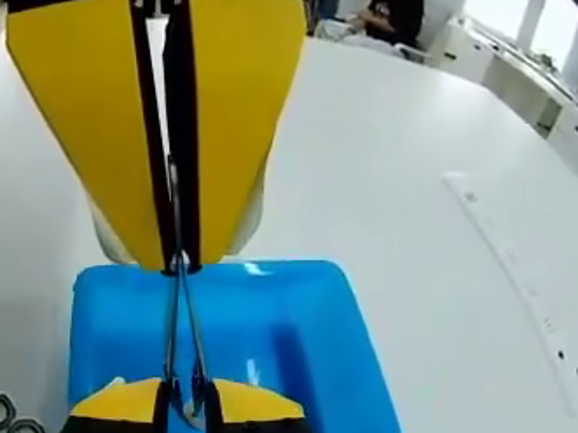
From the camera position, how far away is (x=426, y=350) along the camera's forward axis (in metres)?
0.22

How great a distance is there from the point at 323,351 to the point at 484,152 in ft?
1.56

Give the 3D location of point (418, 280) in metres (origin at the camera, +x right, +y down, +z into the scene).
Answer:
(0.101, 0.047, 0.268)

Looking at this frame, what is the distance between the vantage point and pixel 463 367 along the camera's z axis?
0.726 ft

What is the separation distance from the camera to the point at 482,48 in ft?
8.21

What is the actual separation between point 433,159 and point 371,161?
0.357 feet

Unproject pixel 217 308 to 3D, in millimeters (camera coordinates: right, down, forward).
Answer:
(-33, 44, 172)

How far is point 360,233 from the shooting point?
11.27 inches

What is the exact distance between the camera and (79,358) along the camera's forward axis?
0.363ft

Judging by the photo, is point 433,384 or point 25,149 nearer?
point 433,384

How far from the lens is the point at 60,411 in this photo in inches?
5.08

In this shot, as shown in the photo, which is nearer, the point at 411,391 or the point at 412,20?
the point at 411,391

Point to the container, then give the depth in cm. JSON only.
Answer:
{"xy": [329, 367], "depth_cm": 16.9}

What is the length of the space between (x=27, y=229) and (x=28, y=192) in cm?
3.8

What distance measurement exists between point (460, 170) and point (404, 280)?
0.24 metres

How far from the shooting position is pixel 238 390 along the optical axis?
0.09 metres

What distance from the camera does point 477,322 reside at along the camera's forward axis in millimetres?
255

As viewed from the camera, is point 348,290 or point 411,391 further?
point 411,391
